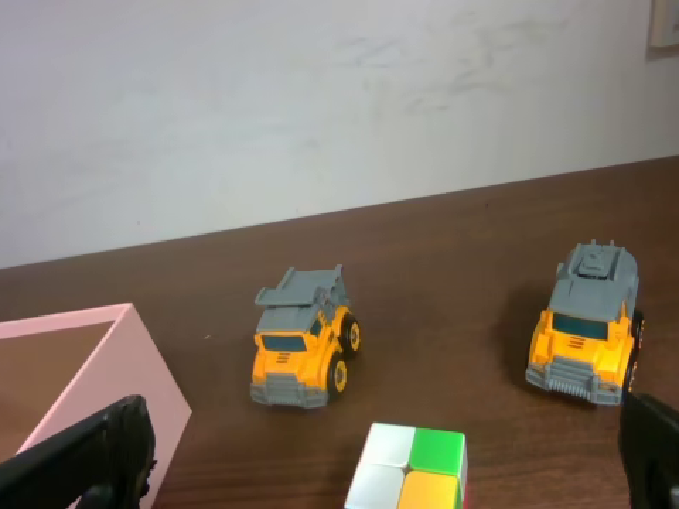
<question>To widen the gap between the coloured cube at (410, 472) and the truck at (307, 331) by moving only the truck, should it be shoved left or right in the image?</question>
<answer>left</answer>
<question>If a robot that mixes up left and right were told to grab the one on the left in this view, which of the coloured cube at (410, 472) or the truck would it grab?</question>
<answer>the coloured cube</answer>
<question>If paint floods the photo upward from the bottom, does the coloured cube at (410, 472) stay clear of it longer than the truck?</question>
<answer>no</answer>
